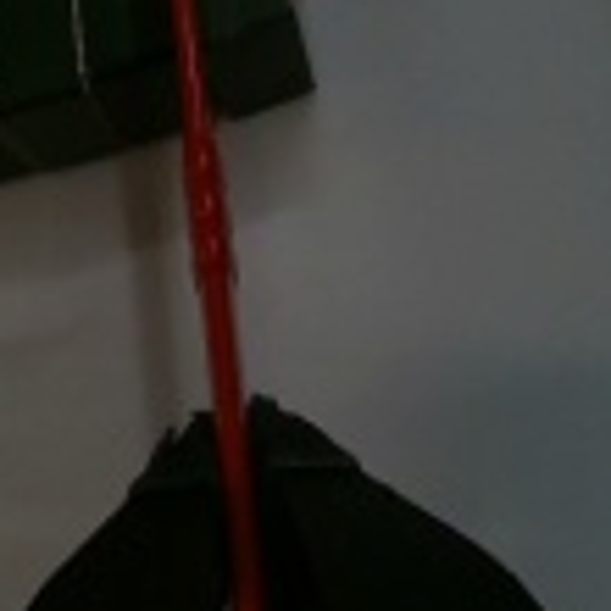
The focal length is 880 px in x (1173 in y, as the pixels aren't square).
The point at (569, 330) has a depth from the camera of 20 cm.
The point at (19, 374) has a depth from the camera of 20 cm.
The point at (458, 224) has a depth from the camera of 20 cm.
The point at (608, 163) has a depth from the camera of 20 cm.
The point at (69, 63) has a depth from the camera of 17 cm.
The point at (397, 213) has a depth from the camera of 20 cm.
